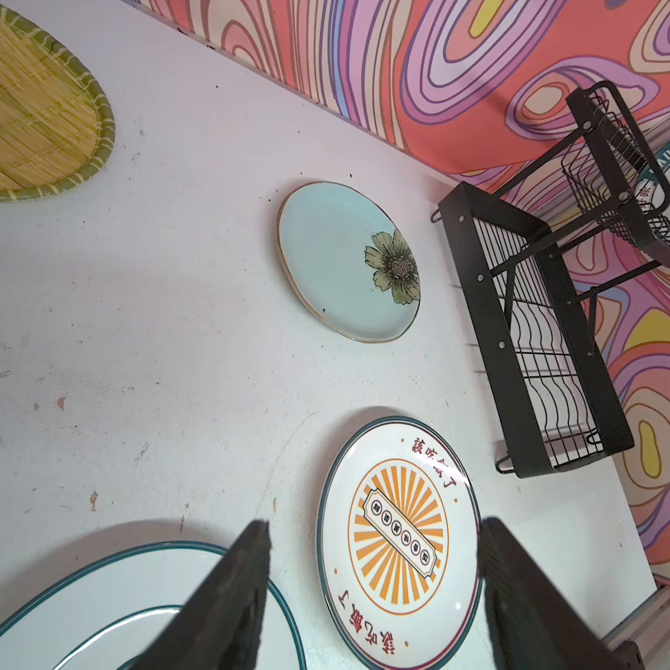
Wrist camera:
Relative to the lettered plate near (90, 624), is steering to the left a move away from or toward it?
toward
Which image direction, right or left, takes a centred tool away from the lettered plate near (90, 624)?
right
